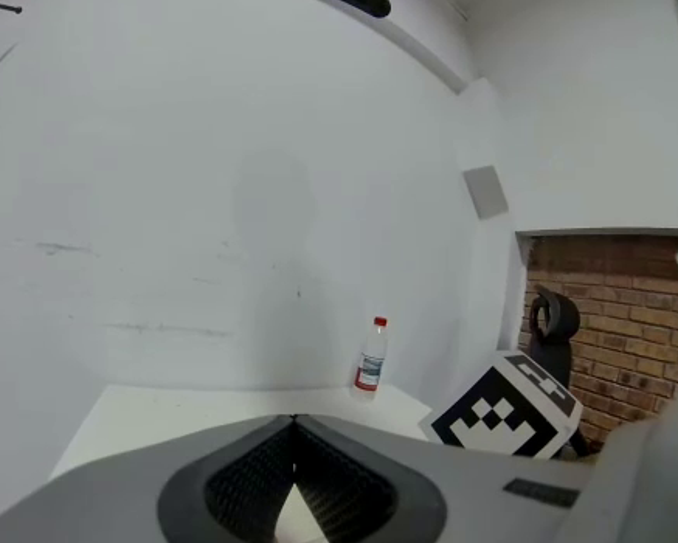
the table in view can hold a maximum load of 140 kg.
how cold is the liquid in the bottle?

i can't tell its temperature from a photo.

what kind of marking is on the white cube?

black-and-white square marker patterns

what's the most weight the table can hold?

the table can hold up to 140 kg.

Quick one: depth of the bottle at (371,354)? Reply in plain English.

Along the camera's viewing axis, the bottle at (371,354) is 60.2 cm out.

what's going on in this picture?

a gripper is pointed at a white table with a red-capped plastic bottle on it, with a scuffed white wall behind and a cube with black-and-white markers and a brick wall off to the right.

